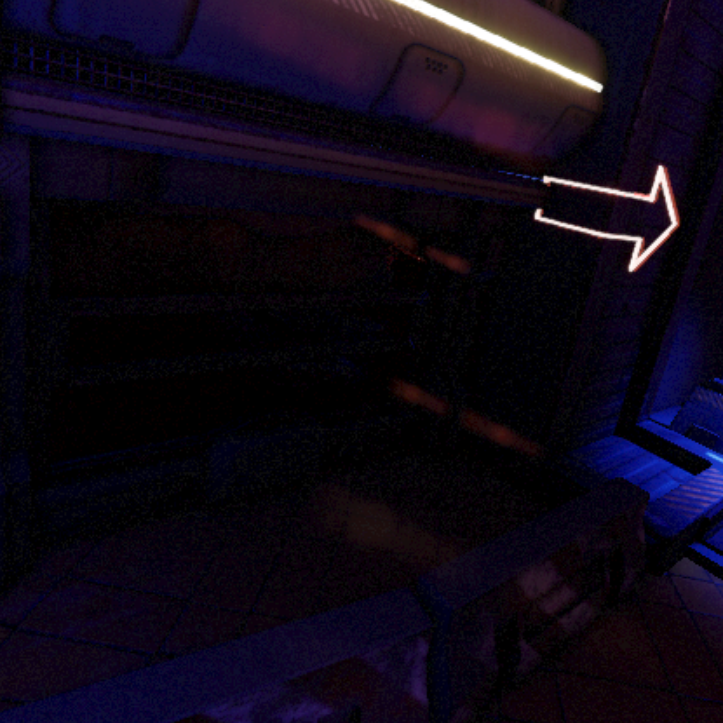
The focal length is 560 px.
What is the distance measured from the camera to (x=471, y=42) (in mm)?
3785

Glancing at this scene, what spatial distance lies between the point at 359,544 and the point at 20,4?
169 inches

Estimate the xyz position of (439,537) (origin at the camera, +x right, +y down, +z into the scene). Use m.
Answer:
(0.77, 1.60, 5.23)

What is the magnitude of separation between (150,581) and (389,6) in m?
4.29

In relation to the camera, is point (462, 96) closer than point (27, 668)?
No

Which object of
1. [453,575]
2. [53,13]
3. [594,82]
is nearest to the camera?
[53,13]

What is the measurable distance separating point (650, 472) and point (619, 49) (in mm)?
4735

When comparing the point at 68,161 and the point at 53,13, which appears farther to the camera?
the point at 68,161

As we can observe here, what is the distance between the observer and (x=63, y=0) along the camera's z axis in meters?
2.65

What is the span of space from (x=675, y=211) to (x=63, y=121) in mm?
6143

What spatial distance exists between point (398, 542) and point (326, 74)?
3.84 metres

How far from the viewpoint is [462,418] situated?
6547 mm

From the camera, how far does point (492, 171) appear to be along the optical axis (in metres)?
4.98

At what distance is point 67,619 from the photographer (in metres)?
4.07

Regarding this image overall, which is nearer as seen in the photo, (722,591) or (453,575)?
(453,575)

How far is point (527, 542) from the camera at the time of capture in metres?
3.88

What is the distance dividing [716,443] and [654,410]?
144 cm

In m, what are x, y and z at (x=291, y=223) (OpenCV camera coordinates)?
(-0.56, -1.20, 4.85)

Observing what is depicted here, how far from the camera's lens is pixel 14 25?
2.76 metres

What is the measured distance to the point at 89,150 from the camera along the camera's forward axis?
3.63 metres

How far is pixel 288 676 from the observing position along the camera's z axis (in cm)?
279

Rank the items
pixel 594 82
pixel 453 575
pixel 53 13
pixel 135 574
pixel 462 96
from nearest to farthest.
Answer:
pixel 53 13 < pixel 453 575 < pixel 462 96 < pixel 135 574 < pixel 594 82

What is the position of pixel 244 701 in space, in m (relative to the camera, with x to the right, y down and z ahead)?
(-0.49, 1.50, 2.71)
